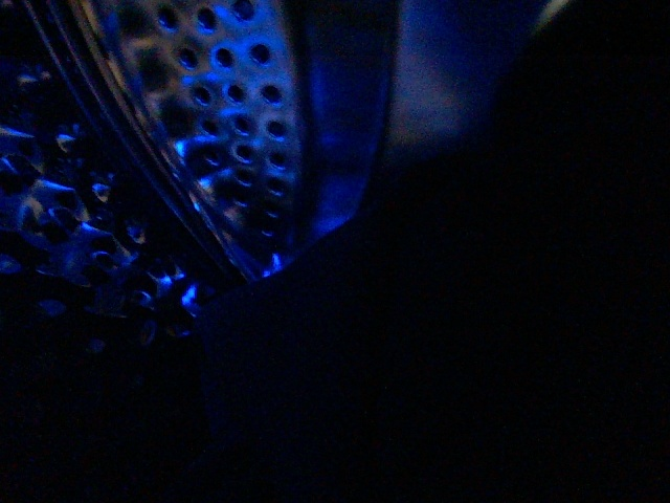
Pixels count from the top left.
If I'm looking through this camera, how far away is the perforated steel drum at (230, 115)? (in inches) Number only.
8.0
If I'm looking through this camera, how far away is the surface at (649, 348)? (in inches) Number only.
3.1
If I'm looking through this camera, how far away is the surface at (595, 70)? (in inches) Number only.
5.1
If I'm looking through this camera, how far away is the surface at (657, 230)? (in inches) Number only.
3.5
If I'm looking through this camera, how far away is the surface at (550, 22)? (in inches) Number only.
5.3
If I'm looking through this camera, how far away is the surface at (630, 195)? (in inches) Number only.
3.8
